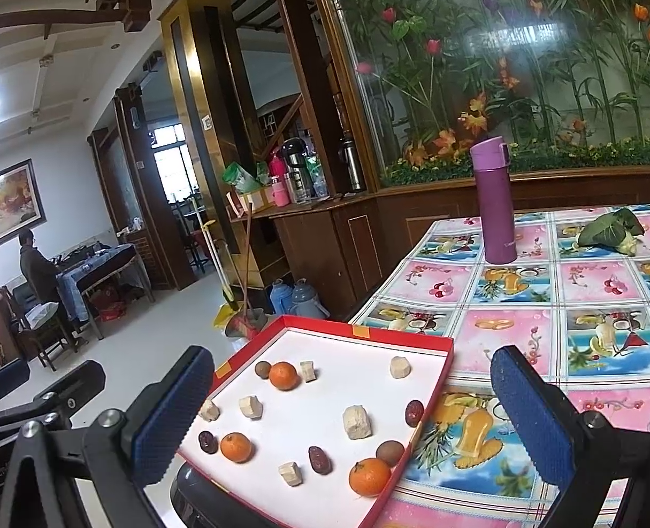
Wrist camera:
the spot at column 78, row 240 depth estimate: 3.8 m
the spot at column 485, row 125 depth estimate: 1.2 m
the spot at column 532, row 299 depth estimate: 0.4 m
